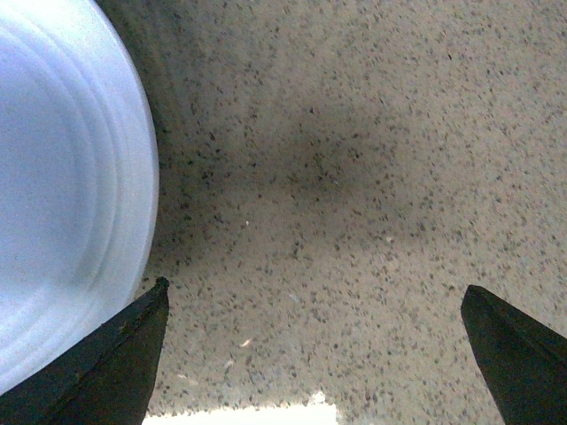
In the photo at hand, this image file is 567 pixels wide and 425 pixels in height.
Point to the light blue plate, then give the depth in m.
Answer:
(62, 177), 0.145 m

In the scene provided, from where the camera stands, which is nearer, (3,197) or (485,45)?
(3,197)

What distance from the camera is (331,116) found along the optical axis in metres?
0.177

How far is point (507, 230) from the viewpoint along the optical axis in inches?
7.56

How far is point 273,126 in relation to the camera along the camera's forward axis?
171 millimetres

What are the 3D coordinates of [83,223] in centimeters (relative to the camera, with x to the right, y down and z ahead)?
(-8.4, 0.3, 14.7)

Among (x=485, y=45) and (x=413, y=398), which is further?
(x=485, y=45)

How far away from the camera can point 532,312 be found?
192 mm

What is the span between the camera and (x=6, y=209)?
0.141 metres

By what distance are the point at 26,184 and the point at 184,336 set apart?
0.299 ft

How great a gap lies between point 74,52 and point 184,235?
3.41 inches

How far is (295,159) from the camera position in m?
0.172

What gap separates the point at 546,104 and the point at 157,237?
226mm

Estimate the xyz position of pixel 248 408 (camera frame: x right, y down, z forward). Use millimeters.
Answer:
(-16, 88, 160)

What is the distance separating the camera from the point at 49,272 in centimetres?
14.5

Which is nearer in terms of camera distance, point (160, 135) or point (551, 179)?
point (160, 135)

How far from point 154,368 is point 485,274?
0.563 feet

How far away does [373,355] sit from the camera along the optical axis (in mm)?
173
